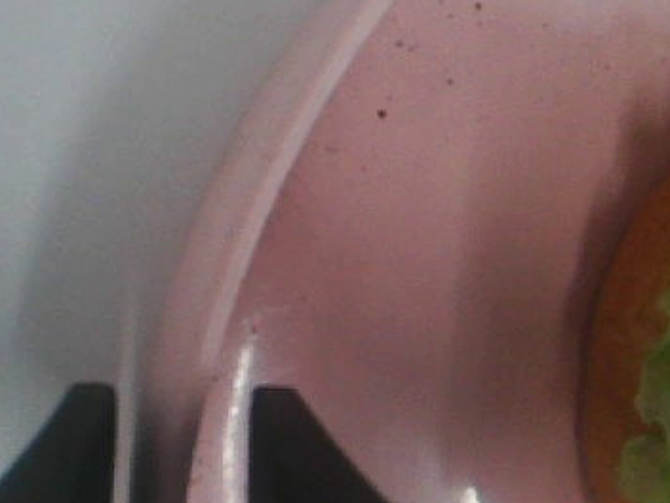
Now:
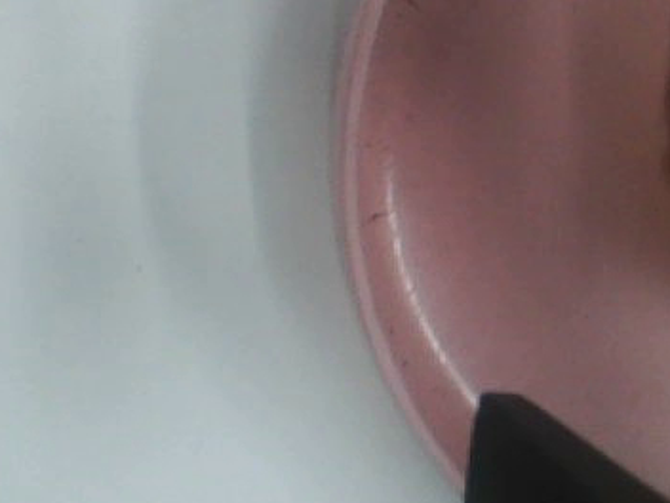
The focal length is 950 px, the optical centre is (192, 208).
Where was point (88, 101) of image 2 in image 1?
out of view
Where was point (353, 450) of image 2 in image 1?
out of view
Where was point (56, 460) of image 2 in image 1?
out of view
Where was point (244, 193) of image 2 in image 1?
out of view
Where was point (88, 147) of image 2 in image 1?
out of view
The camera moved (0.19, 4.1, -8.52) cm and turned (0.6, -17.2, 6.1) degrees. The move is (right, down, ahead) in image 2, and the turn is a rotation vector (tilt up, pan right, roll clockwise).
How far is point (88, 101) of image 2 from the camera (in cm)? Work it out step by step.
In image 1: out of view, so can't triangulate
Depth ≈ 21.3 cm
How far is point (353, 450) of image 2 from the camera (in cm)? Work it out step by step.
In image 1: out of view, so can't triangulate
Depth ≈ 22.9 cm
